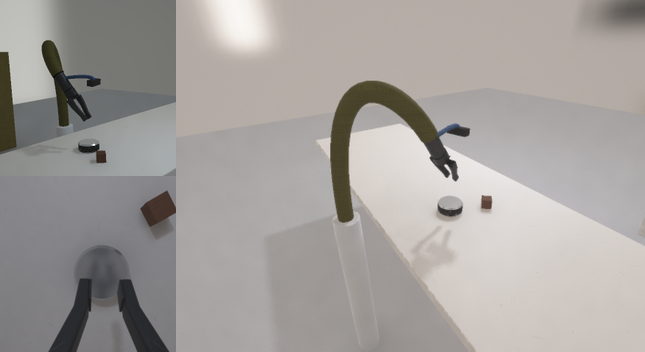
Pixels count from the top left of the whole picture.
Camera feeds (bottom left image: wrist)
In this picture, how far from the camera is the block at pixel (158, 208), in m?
0.21
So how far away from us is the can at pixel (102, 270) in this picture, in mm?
228
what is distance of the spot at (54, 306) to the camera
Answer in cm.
28
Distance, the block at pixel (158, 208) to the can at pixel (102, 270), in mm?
121
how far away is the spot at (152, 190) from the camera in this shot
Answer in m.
0.25
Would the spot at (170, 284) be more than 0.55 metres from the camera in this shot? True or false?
false
